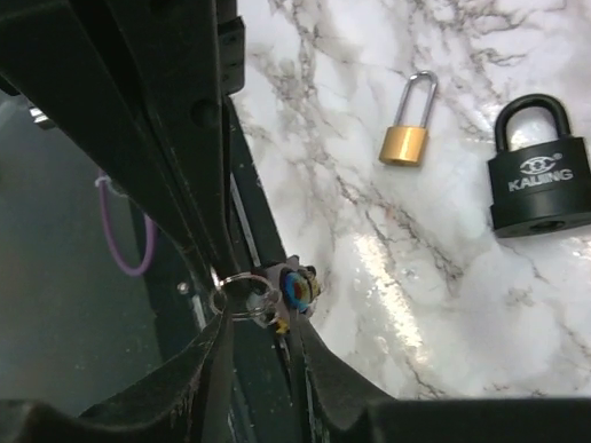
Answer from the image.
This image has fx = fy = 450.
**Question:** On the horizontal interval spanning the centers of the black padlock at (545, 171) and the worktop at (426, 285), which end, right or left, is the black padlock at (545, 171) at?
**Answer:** right

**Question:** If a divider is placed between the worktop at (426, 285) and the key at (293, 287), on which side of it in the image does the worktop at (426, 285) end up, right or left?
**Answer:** right

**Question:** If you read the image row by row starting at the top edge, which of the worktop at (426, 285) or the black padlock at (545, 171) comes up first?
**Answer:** the black padlock

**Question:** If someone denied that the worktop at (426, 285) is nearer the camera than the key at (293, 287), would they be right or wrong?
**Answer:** right

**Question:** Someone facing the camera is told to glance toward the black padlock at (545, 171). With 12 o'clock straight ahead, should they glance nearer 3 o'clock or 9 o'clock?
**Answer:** 9 o'clock

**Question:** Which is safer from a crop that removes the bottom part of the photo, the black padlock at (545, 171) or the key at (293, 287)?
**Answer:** the black padlock

